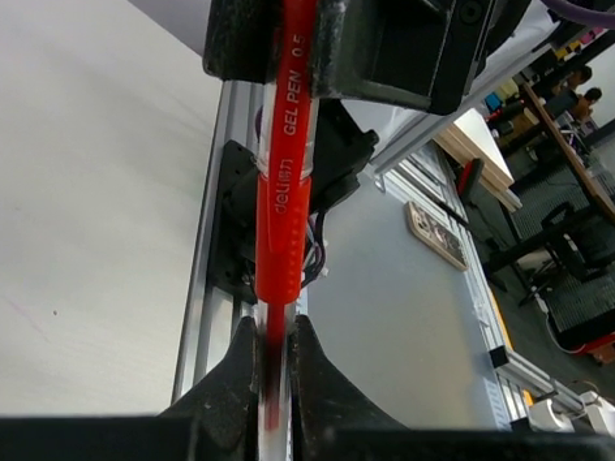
the spot at 593,323 distance to camera = 4.085 m.
camera range to the spot at 227,331 = 0.411 m.
camera-nearest of the spot at 576,257 and the spot at 536,404 = The spot at 536,404.
estimated depth of the spot at 424,153 = 1.080 m.
depth of the spot at 534,289 = 4.156 m.
distance from camera to the spot at 81,220 = 0.370 m.
the spot at 81,220 to the spot at 536,404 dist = 0.709 m.
